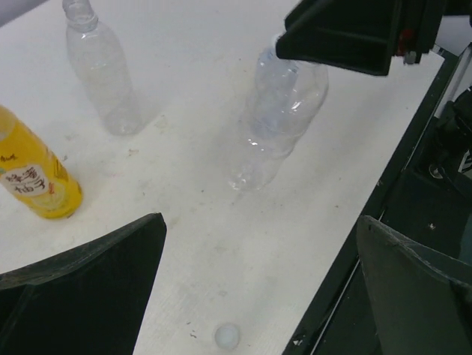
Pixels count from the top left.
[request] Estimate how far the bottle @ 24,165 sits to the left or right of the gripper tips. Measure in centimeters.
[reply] Left: 25.4 cm.
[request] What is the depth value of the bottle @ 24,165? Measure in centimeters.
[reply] Approximately 33.4 cm.
